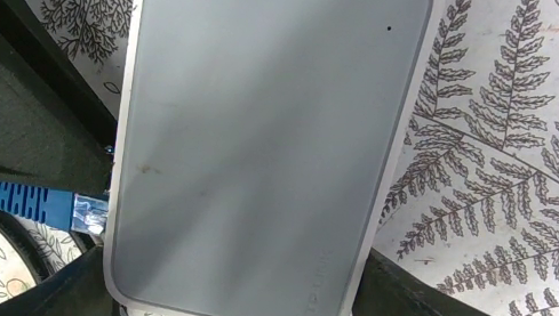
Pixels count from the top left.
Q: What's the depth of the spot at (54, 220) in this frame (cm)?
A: approximately 13.5 cm
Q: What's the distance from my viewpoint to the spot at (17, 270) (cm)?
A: approximately 16.5 cm
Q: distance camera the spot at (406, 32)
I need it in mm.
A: approximately 117 mm
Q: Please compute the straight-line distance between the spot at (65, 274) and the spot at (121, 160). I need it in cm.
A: approximately 3.1 cm
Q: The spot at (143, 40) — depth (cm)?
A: approximately 11.8 cm
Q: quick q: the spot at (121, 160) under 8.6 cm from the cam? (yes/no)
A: no
